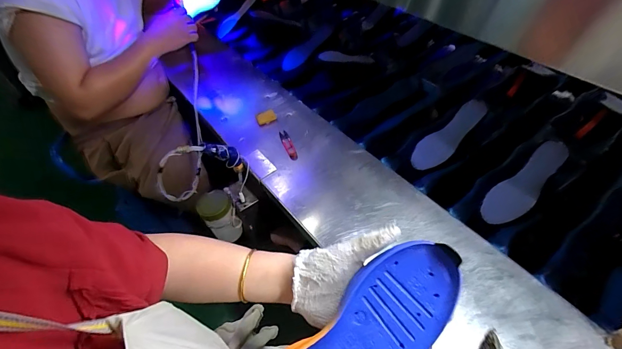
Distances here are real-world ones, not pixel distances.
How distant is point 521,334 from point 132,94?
3.281 feet

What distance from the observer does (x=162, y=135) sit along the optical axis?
2.989 feet

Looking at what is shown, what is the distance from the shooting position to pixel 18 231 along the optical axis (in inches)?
7.72

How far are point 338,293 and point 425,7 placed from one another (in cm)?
39.8

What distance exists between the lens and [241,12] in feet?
4.242

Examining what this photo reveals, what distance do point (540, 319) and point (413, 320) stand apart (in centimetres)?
32.0

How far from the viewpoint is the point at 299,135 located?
814mm

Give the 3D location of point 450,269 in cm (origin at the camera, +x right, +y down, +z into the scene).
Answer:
(13.6, 9.3, 31.1)

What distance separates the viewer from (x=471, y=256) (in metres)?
0.567

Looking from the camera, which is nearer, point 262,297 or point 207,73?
point 262,297

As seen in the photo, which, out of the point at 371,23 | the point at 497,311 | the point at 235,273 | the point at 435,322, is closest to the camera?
the point at 435,322

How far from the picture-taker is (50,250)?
0.206m

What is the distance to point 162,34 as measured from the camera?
2.756 feet

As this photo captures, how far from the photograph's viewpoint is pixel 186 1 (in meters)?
0.894

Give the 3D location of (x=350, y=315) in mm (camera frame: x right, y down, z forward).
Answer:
(40, 143, 325)

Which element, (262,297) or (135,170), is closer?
(262,297)

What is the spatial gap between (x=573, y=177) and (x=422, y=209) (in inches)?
15.14

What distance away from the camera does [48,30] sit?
2.169ft

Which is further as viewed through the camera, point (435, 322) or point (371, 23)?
point (371, 23)

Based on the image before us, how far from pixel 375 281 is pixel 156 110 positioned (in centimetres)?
87.6

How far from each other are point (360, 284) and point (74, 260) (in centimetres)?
24.3

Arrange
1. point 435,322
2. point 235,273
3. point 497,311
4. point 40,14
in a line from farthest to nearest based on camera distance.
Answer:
1. point 40,14
2. point 497,311
3. point 235,273
4. point 435,322

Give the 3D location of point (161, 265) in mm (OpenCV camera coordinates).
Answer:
(-163, 99, 351)
